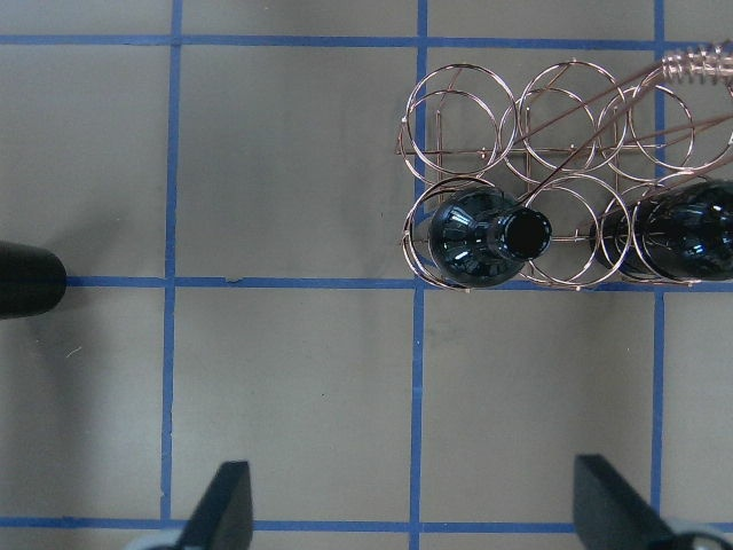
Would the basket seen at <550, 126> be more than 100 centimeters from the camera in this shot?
No
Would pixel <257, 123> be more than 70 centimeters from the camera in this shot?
No
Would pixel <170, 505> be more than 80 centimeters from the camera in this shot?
No
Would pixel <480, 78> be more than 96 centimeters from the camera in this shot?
No
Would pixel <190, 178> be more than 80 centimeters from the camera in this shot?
No
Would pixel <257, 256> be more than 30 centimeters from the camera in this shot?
Yes
